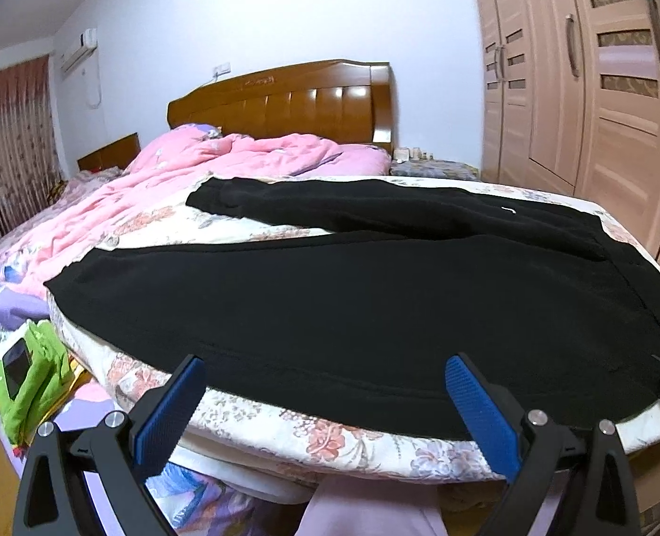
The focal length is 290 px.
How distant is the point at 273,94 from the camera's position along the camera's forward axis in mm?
1677

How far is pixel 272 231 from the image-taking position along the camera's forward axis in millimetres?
420

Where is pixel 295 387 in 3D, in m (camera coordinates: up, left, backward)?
(-0.088, 0.026, -0.202)

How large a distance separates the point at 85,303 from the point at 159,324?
0.156m

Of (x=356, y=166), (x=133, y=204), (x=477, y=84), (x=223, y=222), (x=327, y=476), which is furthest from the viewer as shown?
(x=477, y=84)

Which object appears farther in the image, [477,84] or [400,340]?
[477,84]

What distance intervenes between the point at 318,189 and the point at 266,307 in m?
0.278

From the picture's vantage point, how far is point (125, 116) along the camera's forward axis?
2117mm

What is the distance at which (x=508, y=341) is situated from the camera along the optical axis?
0.204 m

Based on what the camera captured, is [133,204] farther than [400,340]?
Yes

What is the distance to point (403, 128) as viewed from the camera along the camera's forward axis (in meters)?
1.713

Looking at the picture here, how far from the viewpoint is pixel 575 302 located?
0.219 m

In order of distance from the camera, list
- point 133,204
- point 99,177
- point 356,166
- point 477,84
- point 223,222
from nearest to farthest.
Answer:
point 223,222, point 133,204, point 356,166, point 477,84, point 99,177

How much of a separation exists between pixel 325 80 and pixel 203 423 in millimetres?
1910

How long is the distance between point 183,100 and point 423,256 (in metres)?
2.443

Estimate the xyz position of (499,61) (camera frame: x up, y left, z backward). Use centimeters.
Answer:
(106.7, -87.0, -101.7)

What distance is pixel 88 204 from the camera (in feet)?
2.915

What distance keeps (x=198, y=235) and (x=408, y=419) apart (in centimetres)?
42.1

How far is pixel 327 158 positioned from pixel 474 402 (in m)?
1.366

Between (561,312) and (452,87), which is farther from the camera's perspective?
(452,87)

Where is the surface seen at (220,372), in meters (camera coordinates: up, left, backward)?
(-0.085, 0.090, -0.216)

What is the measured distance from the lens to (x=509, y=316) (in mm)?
225

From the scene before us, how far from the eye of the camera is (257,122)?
68.95 inches
